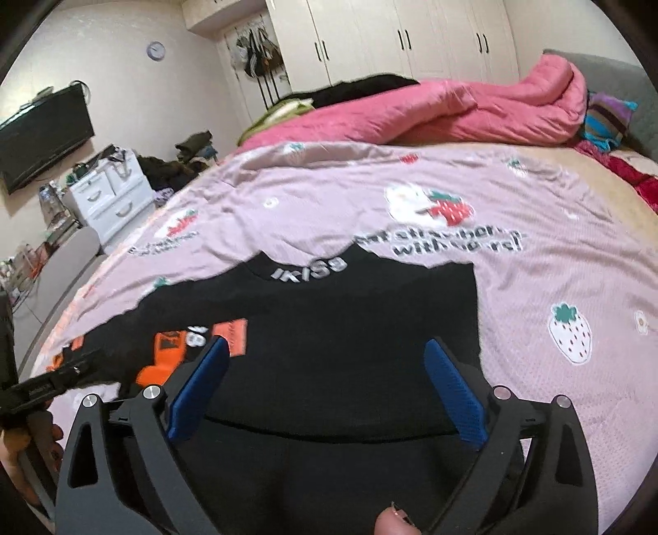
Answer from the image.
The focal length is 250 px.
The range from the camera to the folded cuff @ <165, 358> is 9.1 inches.
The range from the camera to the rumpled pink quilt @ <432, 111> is 25.3 inches.
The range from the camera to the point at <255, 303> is 11.0 inches.
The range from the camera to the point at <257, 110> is 108.4 inches.
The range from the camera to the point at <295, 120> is 32.9 inches.
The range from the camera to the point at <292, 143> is 23.8 inches.
